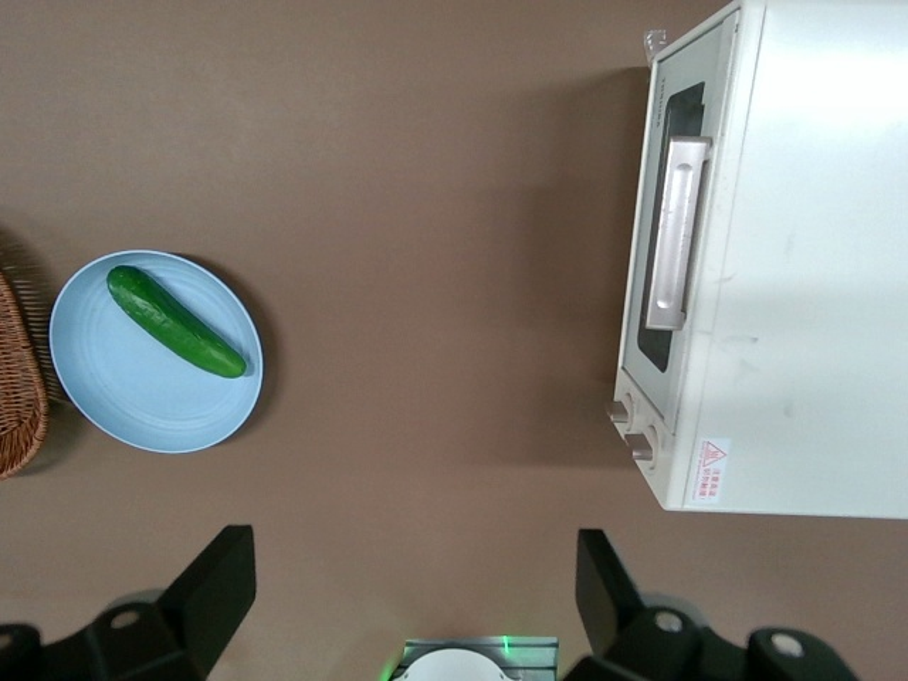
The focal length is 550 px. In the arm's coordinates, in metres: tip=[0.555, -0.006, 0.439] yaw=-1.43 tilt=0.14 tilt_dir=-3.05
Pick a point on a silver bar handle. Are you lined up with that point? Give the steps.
Silver bar handle: at (688, 152)
Going straight down, the gripper lands at: (455, 283)
Error right in the picture ≈ 0.162 m
Error up in the picture ≈ 0.116 m
Picture right, in the arm's axes = (cos(yaw), sin(yaw)) = (cos(-1.43), sin(-1.43)) = (0.140, -0.990)
Picture up, in the arm's axes = (-sin(yaw), cos(yaw)) = (0.990, 0.140)
Move = error right · picture right + error up · picture up = 0.162 · (0.140, -0.990) + 0.116 · (0.990, 0.140) = (0.138, -0.144) m
Target = tip + move = (0.555, -0.006) + (0.138, -0.144) = (0.693, -0.150) m
Distance to move = √(0.138² + (-0.144)²) = 0.199 m
Lined up (within 0.02 m)? 0.199 ≥ 0.02, so no
